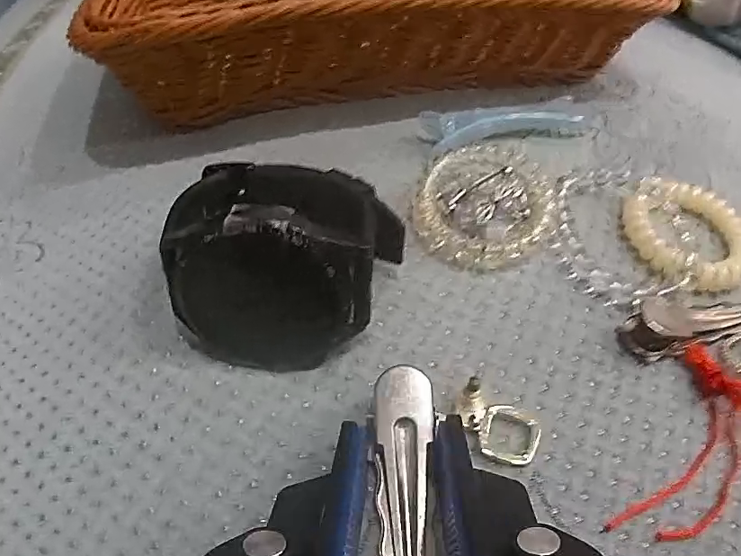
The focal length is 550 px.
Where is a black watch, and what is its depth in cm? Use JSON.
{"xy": [267, 252], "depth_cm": 12.6}
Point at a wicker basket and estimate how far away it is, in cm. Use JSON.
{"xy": [227, 24], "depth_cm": 17.2}
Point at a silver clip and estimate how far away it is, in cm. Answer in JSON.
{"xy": [402, 394], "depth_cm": 12.5}
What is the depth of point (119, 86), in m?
0.268
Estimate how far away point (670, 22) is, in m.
0.453
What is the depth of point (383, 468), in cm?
11.5
